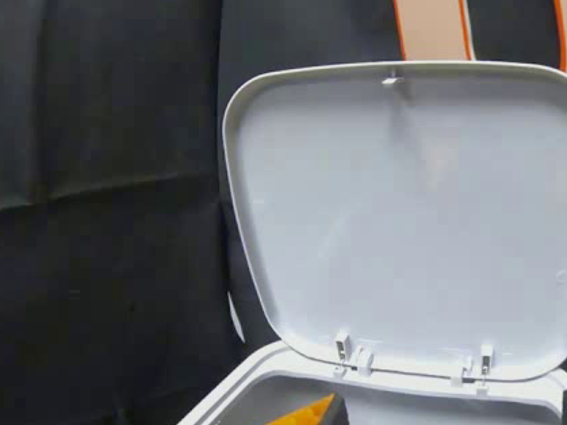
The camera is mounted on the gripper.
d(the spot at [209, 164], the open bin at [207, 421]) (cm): 54.7
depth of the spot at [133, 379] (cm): 78.7
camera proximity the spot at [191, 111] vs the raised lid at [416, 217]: raised lid at [416, 217]
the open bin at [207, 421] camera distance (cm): 24.0
